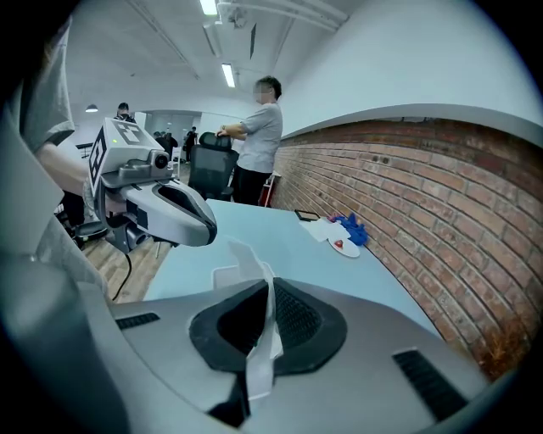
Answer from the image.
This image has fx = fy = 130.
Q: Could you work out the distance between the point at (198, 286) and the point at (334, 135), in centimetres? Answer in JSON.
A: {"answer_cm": 125.9}
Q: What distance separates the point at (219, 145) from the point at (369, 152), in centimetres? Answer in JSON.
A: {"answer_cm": 125.4}
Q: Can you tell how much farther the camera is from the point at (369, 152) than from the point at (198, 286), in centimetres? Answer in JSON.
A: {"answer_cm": 37.0}
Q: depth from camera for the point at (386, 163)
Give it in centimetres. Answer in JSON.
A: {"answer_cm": 49.5}
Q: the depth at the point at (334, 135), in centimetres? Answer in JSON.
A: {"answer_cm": 91.2}
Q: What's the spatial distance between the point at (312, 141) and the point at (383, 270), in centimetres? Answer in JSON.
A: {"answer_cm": 134.8}
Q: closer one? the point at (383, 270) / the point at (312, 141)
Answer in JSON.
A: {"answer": "point at (383, 270)"}
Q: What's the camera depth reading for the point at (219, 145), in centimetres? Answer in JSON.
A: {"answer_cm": 112.2}
